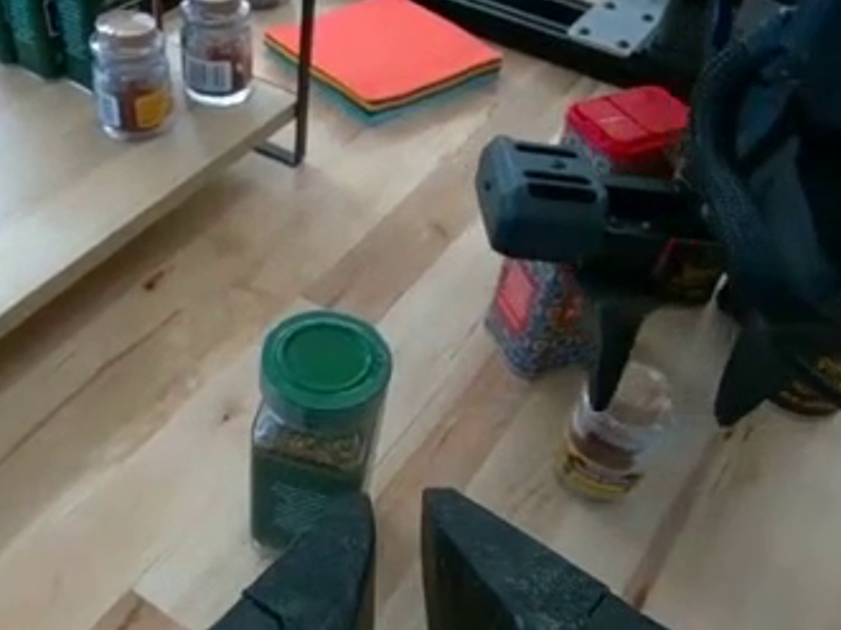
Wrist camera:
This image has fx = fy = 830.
will need to grip the green lid at pixel (323, 356), how wide is it
(Unit: centimeters) Answer in a sentence.
I'd say 4.2 cm.
what depth is the green lid at pixel (323, 356) at
(Unit: centimeters) Answer in a sentence.
That's 27.7 cm.
